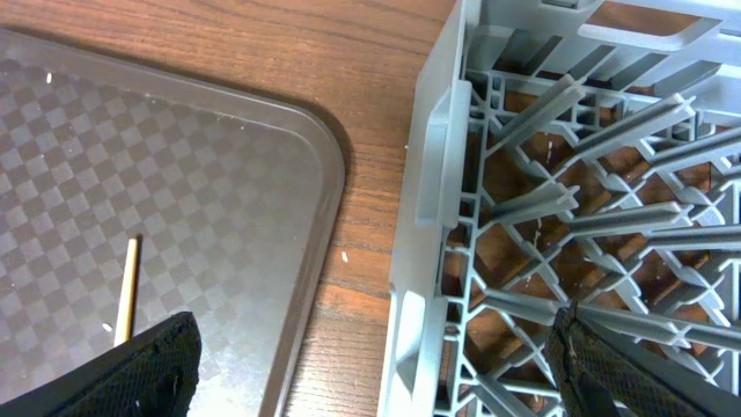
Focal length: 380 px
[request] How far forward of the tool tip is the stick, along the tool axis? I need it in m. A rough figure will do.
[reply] ~0.12 m
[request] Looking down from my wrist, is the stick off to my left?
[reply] yep
